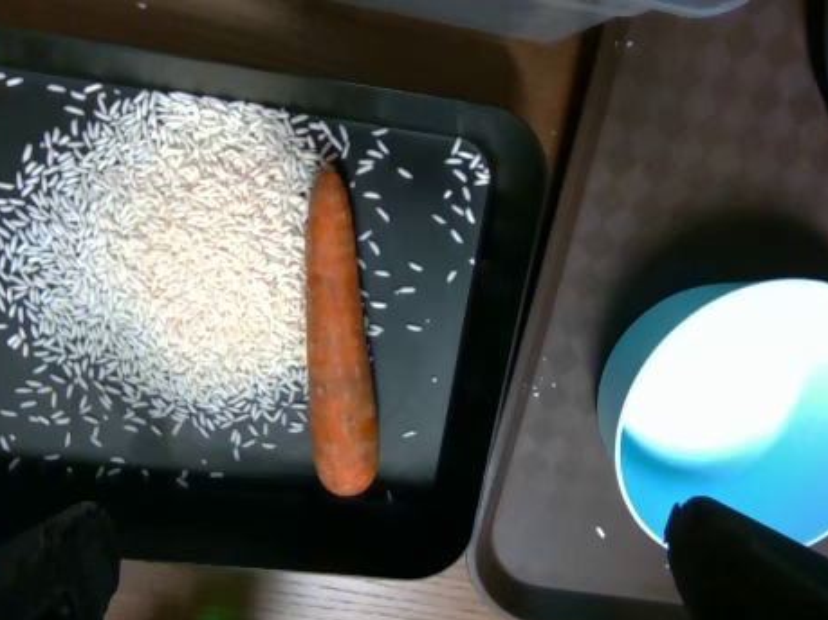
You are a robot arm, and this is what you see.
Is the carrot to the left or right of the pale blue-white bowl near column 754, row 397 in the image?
left
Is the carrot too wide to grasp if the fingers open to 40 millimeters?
no
